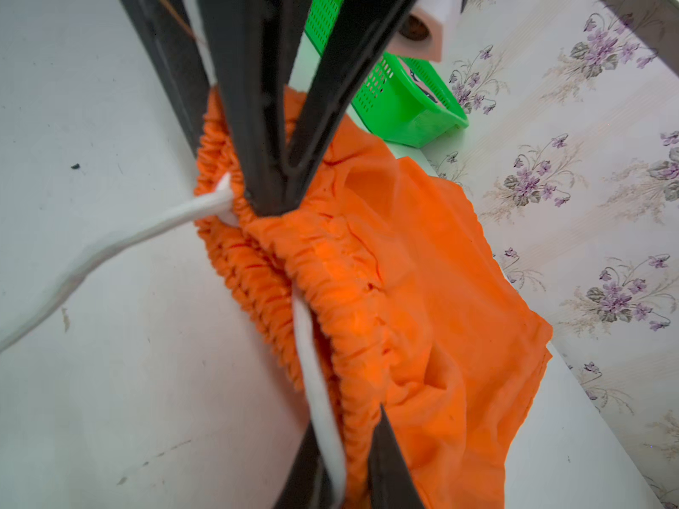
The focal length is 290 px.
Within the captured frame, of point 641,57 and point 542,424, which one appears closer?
point 542,424

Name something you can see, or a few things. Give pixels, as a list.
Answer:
- white drawstring (65, 283)

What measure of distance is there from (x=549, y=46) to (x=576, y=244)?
1.085 feet

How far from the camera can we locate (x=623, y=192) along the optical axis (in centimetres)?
47.1

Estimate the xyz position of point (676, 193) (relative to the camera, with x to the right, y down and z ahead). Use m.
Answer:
(0.520, -0.088, 0.437)

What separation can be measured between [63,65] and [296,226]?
0.22m

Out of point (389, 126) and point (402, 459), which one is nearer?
point (402, 459)

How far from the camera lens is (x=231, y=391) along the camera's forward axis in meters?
0.15

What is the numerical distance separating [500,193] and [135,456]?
63.8 cm

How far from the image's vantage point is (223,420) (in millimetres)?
141

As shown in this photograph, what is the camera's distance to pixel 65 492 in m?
0.10

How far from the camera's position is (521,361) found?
14.10 inches

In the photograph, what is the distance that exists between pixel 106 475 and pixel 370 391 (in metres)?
0.11

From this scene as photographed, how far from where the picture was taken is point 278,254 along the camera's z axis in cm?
8.0

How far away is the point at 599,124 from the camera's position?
0.48 m

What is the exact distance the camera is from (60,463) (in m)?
0.10

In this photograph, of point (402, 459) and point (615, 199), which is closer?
point (402, 459)

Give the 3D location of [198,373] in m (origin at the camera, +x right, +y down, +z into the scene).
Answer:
(-0.071, 0.056, 0.144)
